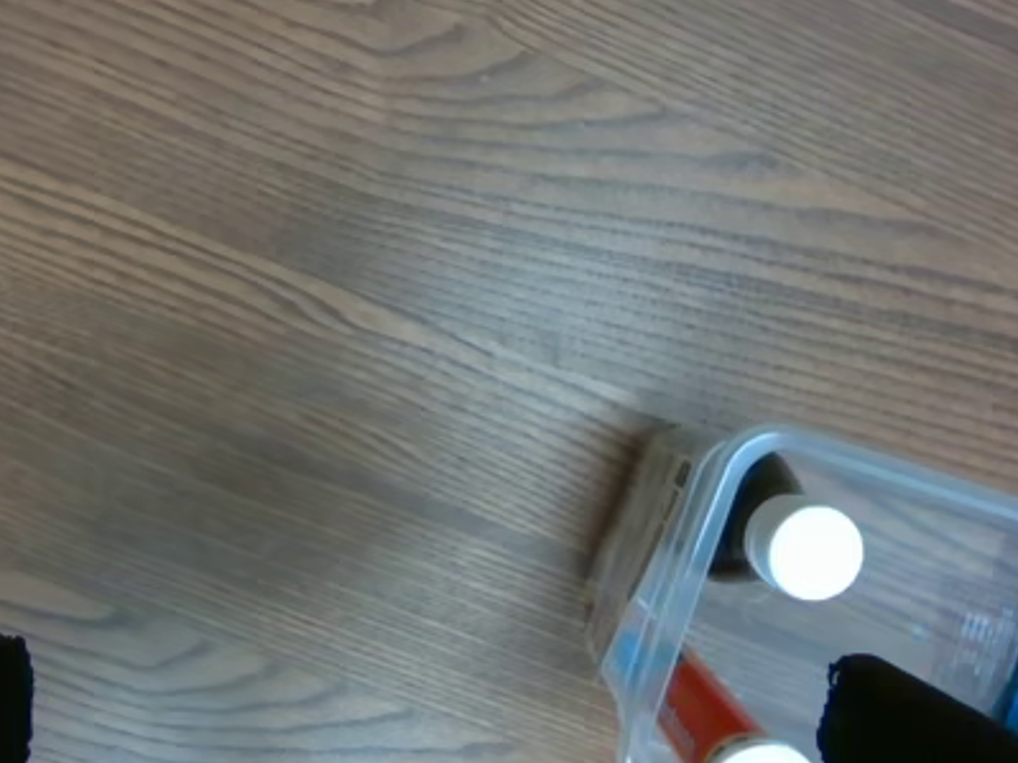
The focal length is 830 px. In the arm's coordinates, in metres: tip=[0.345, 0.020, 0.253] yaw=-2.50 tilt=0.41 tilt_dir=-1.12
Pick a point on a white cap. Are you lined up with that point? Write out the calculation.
White cap: at (804, 539)
Spot straight below the gripper: (371, 436)
Error right in the image: about 0.129 m
Error up in the image: about -0.019 m
Image right, in the arm's axes = (cos(yaw), sin(yaw)) = (cos(-2.50), sin(-2.50)) = (-0.801, -0.598)
Image up, in the arm's axes = (-sin(yaw), cos(yaw)) = (0.598, -0.801)
Move = error right * image right + error up * image up = 0.129 * (-0.801, -0.598) + (-0.019) * (0.598, -0.801) = (-0.115, -0.062) m
Target = tip + move = (0.345, 0.020) + (-0.115, -0.062) = (0.230, -0.042) m
Distance to move = sqrt((-0.115)^2 + (-0.062)^2) = 0.131 m
Lined up (within 0.02 m)? 0.131 >= 0.02, so no
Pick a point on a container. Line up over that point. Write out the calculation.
Container: at (963, 544)
Spot straight below the gripper: (371, 436)
Error right in the image: about 0.271 m
Error up in the image: about -0.050 m
Image right, in the arm's axes = (cos(yaw), sin(yaw)) = (cos(-2.50), sin(-2.50)) = (-0.801, -0.598)
Image up, in the arm's axes = (-sin(yaw), cos(yaw)) = (0.598, -0.801)
Move = error right * image right + error up * image up = 0.271 * (-0.801, -0.598) + (-0.050) * (0.598, -0.801) = (-0.247, -0.122) m
Target = tip + move = (0.345, 0.020) + (-0.247, -0.122) = (0.098, -0.102) m
Distance to move = sqrt((-0.247)^2 + (-0.122)^2) = 0.275 m
Lined up already (within 0.02 m)? 0.275 >= 0.02, so no
